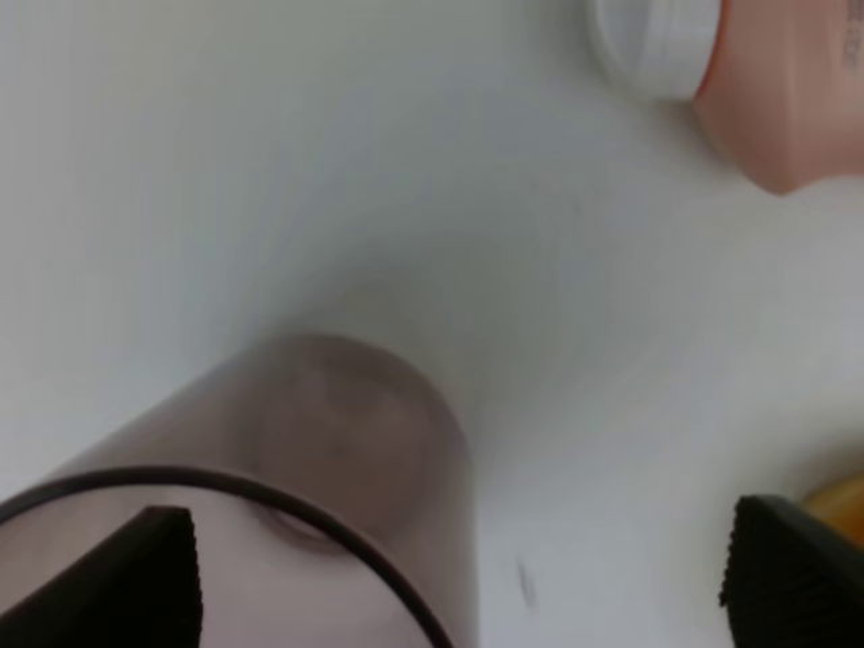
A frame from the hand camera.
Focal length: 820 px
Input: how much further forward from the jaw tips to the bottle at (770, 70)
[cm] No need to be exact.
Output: 5 centimetres
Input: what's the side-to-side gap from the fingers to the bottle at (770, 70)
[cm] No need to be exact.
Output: 5 centimetres right
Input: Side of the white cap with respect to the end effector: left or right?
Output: right
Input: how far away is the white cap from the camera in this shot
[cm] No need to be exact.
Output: 15 centimetres
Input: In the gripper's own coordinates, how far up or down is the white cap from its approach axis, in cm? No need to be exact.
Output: 7 centimetres up
